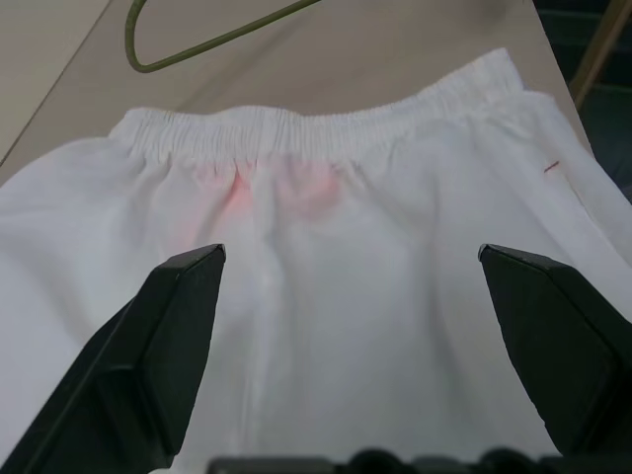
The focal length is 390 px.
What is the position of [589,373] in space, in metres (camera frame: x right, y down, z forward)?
(0.047, 0.023, 0.065)

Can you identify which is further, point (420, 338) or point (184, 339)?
point (420, 338)

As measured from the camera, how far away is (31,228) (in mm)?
209

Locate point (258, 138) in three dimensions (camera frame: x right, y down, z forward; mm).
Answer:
(-32, -56, 220)

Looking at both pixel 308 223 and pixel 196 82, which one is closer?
pixel 308 223

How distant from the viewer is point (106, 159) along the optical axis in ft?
0.748

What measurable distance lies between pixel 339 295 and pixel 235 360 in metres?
0.050

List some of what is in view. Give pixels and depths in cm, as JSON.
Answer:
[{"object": "gathered waistband", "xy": [297, 128], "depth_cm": 22.1}]

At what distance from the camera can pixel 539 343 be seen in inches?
3.10

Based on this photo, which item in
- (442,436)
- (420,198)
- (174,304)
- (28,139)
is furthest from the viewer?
(28,139)

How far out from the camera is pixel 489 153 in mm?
189

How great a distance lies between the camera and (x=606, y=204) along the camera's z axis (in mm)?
170

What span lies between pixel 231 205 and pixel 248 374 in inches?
3.48

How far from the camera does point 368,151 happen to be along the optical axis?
0.684 feet

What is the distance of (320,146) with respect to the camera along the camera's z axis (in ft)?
0.710

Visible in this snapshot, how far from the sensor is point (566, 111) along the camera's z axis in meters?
0.220

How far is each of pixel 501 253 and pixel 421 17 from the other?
0.264 m
